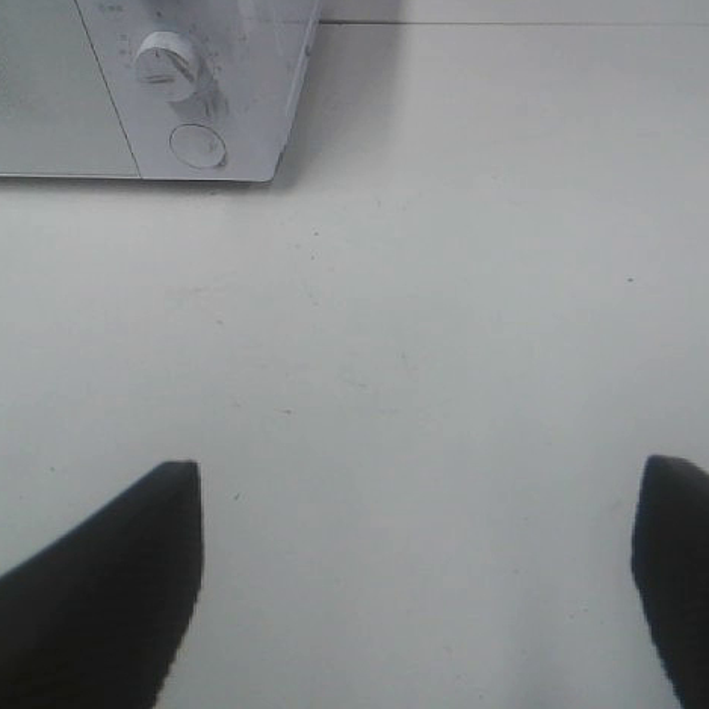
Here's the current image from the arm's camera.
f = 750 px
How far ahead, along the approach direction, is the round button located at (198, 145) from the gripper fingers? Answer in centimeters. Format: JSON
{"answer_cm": 41}
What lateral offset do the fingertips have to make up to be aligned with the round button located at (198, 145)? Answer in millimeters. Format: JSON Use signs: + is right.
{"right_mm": -136}
